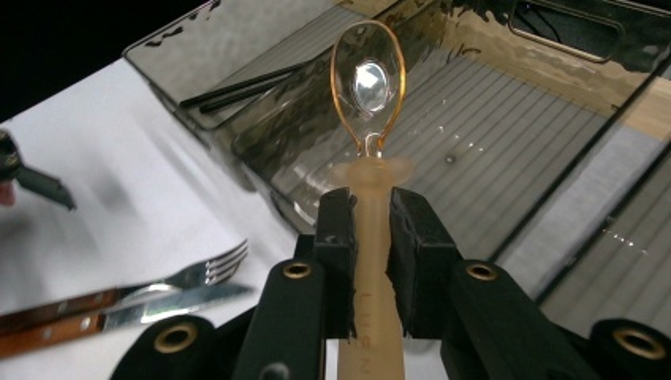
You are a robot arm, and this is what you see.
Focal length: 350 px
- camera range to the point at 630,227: 21.9 cm
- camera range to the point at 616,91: 26.3 cm
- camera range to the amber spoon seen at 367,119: 10.9 cm
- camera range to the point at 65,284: 26.5 cm
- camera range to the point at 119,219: 29.2 cm
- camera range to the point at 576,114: 27.5 cm
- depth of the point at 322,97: 26.8 cm
